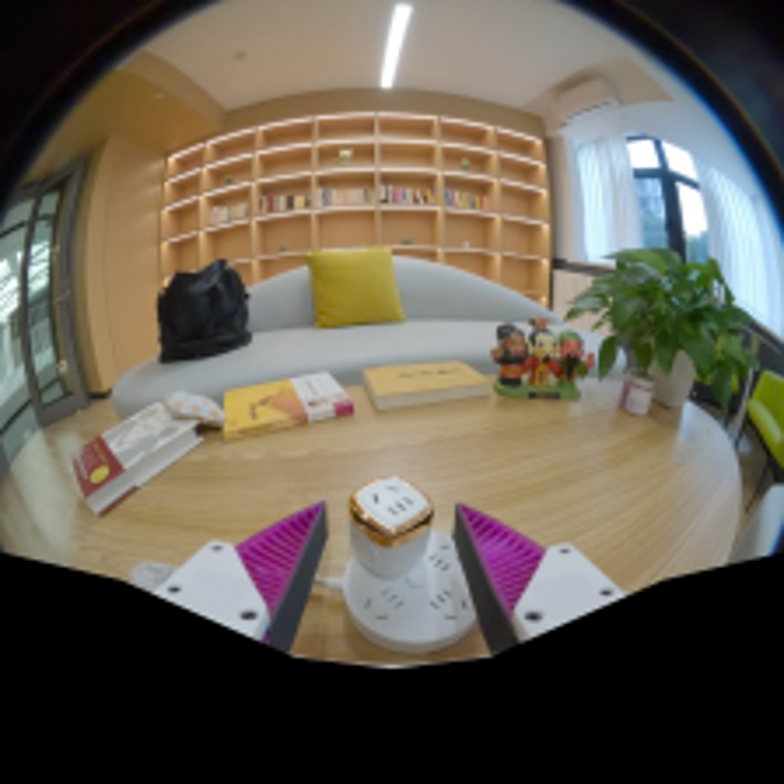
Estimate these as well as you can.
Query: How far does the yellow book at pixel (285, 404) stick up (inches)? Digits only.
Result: 0.9
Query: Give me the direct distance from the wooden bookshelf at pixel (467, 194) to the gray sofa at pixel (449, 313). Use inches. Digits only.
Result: 75.5
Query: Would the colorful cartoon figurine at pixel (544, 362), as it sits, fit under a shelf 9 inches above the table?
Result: Yes.
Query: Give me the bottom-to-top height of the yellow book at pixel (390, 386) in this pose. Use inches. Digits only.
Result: 1.1
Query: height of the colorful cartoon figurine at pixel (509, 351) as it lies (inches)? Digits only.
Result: 4.5
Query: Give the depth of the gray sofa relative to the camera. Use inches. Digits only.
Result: 56.2
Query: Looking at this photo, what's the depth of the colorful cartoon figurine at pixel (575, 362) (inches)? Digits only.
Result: 19.2
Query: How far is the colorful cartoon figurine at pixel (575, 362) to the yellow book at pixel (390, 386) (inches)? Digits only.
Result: 13.5
